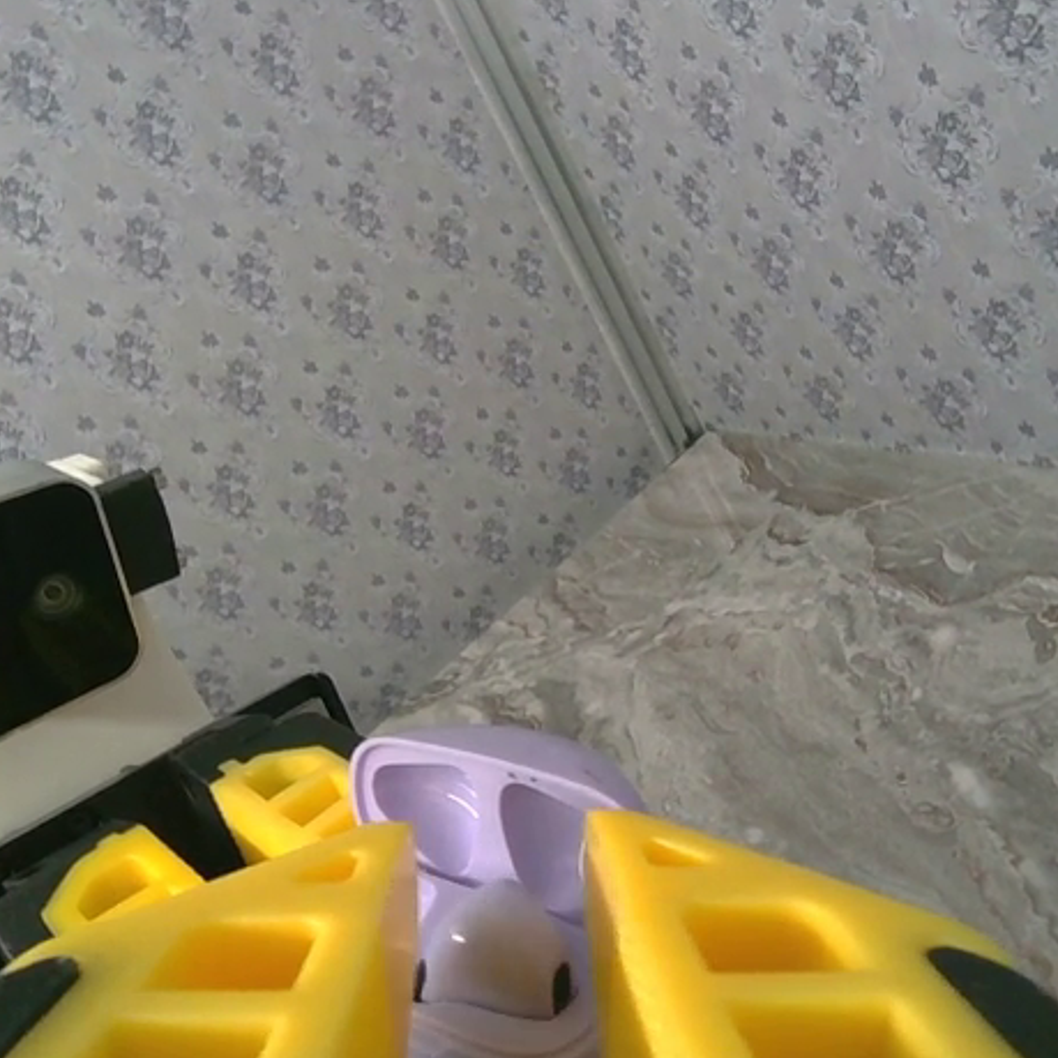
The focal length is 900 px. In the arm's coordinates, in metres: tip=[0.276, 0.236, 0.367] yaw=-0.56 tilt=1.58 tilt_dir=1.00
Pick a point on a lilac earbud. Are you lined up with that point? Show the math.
Lilac earbud: at (494, 955)
Where the gripper would land, going straight down: (551, 931)
Offset right in the image ≈ -0.006 m
Offset up in the image ≈ -0.002 m
Image right, in the arm's axes = (cos(yaw), sin(yaw)) = (cos(-0.56), sin(-0.56)) = (0.847, -0.531)
Image up, in the arm's axes = (-sin(yaw), cos(yaw)) = (0.531, 0.847)
Move = offset right × image right + offset up × image up = -0.006 × (0.847, -0.531) + (-0.002) × (0.531, 0.847) = (-0.006, 0.001) m
Target = tip + move = (0.276, 0.236) + (-0.006, 0.001) = (0.270, 0.237) m
Distance to move = √((-0.006)² + 0.001²) = 0.006 m
Lined up (within 0.02 m)? 0.006 < 0.02, so yes
